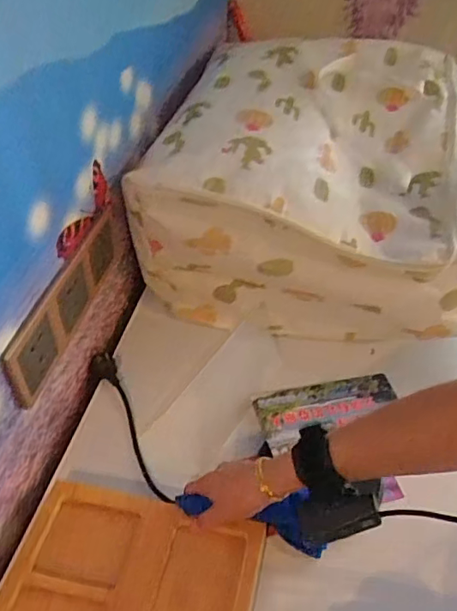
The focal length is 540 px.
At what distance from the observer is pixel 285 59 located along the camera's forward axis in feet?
2.850

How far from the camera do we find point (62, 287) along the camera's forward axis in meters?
0.578

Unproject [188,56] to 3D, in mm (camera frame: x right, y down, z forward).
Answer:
(-68, -424, 943)

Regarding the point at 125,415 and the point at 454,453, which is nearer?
the point at 454,453

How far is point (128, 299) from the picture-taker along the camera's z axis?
2.688ft

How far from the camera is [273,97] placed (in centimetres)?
78.8

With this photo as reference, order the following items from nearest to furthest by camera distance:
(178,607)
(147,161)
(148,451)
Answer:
(178,607) → (148,451) → (147,161)

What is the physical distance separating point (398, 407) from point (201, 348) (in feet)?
1.249

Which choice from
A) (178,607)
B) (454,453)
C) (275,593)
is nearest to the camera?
(454,453)

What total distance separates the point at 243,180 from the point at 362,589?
1.540 ft

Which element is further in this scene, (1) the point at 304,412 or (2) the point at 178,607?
(1) the point at 304,412

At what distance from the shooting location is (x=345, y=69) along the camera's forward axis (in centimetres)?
87.0

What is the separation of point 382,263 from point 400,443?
0.969 ft

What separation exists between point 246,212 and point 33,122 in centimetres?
25.7

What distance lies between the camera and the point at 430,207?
72.7cm

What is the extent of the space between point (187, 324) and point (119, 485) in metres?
0.255

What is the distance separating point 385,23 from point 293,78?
0.451m

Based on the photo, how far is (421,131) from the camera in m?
0.831

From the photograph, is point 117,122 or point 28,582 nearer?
point 28,582

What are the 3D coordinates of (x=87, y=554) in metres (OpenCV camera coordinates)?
(-0.140, 0.249, 0.529)

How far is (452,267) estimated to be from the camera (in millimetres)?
663

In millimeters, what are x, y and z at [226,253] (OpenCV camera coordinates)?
(-2, -65, 684)

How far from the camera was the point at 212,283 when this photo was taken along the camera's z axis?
76.1 cm
